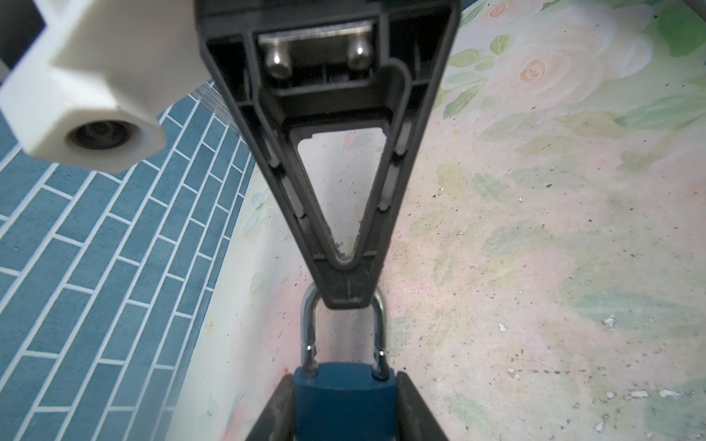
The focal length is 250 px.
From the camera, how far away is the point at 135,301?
1.483 ft

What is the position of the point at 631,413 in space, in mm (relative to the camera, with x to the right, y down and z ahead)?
(172, 95, 147)

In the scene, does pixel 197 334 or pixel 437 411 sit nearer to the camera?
pixel 437 411

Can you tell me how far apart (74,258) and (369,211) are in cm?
55.1

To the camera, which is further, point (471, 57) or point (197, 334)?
point (197, 334)

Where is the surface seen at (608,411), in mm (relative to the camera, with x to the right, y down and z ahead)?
(164, 98, 152)

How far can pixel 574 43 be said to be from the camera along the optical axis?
0.266 metres

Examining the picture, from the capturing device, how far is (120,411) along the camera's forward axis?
410mm

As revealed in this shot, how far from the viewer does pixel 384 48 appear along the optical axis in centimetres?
5.8

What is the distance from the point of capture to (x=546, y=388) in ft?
0.566

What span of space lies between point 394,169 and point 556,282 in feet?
0.659

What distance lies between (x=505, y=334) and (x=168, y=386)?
567mm

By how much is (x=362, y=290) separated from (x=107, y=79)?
0.102 meters

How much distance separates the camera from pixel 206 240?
57.5 cm

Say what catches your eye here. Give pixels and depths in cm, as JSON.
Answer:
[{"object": "blue padlock", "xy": [344, 401], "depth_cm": 8.4}]

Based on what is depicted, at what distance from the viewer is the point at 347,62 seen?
0.065 metres

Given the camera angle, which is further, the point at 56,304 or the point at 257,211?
the point at 257,211

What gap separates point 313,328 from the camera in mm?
90
